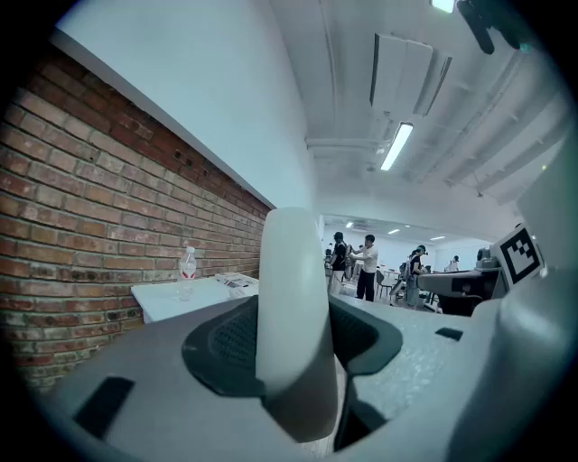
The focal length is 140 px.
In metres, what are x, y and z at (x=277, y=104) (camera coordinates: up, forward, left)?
(1.178, 1.006, 0.117)

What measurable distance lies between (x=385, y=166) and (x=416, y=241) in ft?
13.125

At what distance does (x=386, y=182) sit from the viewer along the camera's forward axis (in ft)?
10.210

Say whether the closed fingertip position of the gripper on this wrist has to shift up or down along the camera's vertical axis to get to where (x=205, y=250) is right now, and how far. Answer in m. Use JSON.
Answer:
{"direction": "down", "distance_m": 0.076}

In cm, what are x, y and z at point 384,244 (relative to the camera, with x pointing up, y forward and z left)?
(-57.1, 454.7, -354.5)

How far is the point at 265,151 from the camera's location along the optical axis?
1.007 metres

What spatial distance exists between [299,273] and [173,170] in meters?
0.767

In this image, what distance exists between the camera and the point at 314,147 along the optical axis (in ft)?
7.072

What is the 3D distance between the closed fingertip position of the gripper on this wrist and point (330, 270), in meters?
2.856

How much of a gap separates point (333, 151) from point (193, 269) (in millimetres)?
3035

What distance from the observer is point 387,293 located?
3.403m

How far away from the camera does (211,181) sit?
74.5cm

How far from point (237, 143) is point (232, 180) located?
0.929 ft

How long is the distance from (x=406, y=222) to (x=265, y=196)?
3684 millimetres

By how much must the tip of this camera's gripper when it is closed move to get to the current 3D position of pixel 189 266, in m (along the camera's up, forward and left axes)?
(-0.092, 0.349, 0.407)

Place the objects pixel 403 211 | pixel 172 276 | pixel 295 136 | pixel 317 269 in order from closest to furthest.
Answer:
pixel 317 269
pixel 172 276
pixel 295 136
pixel 403 211

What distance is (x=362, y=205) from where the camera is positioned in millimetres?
3241

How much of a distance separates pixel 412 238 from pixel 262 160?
19.648ft

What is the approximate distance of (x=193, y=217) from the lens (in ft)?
2.198

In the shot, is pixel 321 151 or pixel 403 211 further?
pixel 403 211

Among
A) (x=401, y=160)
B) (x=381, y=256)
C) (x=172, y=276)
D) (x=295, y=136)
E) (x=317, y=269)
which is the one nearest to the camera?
(x=317, y=269)

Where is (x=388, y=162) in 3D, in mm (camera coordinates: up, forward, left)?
(1272, 2101, -1862)

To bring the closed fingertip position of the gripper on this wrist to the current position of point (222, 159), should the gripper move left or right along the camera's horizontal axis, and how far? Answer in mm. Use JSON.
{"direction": "left", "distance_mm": 362}

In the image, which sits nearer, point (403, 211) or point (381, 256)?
point (403, 211)

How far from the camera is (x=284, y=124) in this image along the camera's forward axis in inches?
47.87

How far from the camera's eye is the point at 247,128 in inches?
29.29

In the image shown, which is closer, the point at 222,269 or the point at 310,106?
the point at 222,269
